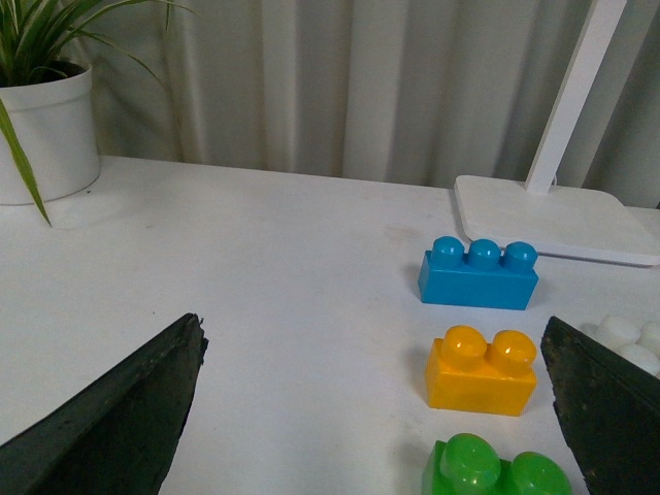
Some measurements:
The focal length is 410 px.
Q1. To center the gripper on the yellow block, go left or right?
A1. right

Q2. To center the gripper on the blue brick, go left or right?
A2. right

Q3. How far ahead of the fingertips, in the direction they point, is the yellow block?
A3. 11.2 centimetres

